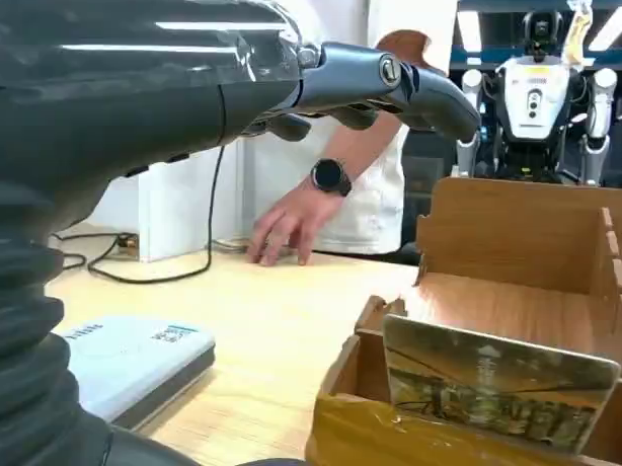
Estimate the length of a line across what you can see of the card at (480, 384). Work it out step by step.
Actual size ≈ 5.3 cm
Opposite edges: (387, 365), (600, 409)
Size in the image = sqrt((600 - 387)^2 + (409 - 365)^2) = 217 px
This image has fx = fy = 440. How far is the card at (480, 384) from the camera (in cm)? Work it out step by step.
Distance = focal length * actual size / size in the image = 440 * 5.3 / 217 = 10.7 cm
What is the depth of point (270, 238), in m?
0.584
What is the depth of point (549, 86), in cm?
180.8
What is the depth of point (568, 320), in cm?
23.4
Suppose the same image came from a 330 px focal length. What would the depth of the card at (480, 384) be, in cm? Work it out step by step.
Distance = focal length * actual size / size in the image = 330 * 5.3 / 217 = 8.1 cm
